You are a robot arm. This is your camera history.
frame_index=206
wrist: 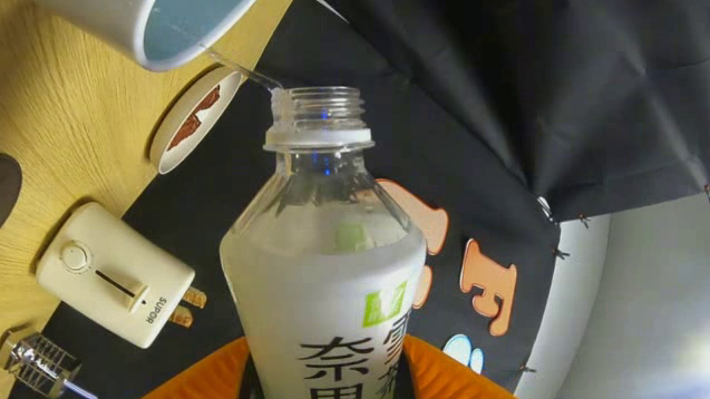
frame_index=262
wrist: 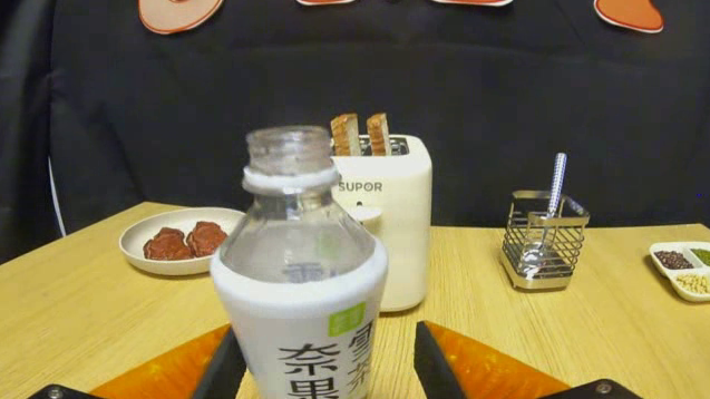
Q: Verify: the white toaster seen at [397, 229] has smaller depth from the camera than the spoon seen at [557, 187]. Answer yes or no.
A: Yes
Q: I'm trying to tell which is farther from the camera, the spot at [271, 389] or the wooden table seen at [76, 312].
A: The wooden table seen at [76, 312]
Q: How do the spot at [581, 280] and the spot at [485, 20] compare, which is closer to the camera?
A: The spot at [581, 280]
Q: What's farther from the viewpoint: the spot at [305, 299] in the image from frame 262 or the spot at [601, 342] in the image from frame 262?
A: The spot at [601, 342] in the image from frame 262
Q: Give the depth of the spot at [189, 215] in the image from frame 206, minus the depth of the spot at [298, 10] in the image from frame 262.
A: 4.3 in
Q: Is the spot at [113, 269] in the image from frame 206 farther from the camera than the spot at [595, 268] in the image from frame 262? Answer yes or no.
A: No
